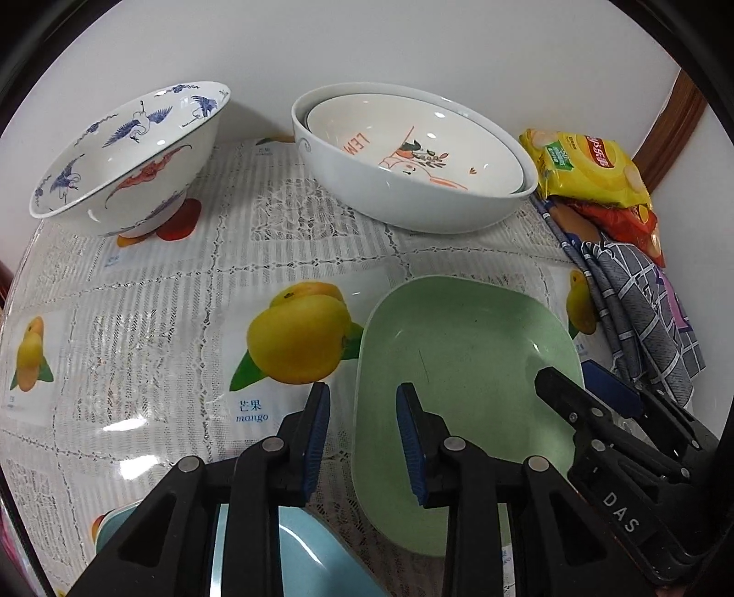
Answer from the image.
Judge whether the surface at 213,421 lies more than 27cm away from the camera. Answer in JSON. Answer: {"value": false}
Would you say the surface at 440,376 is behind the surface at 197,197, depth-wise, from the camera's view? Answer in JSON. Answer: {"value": false}
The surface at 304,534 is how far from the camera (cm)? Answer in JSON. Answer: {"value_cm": 8.3}
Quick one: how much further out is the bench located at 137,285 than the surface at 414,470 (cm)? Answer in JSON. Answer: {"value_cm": 7.2}
